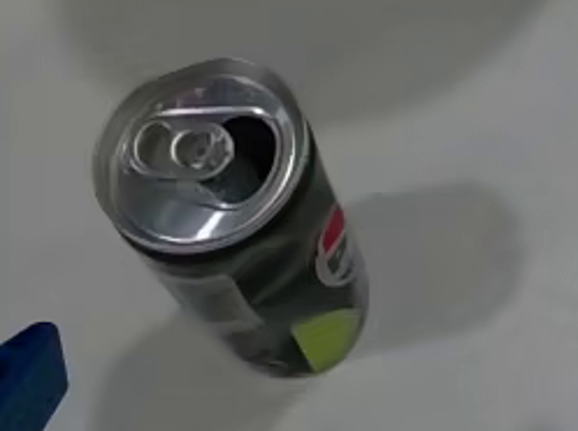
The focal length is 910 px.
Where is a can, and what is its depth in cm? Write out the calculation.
Location: (226, 191)
Opposite edges: (153, 268), (327, 181)
Apparent size = √((327 − 153)² + (268 − 181)²) = 195 px
Actual size ≈ 4.6 cm
Depth = focal length × actual size ÷ apparent size = 910 × 4.6 ÷ 195 = 21.5 cm
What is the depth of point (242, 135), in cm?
21.8
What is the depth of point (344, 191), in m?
0.318
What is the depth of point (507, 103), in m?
0.330
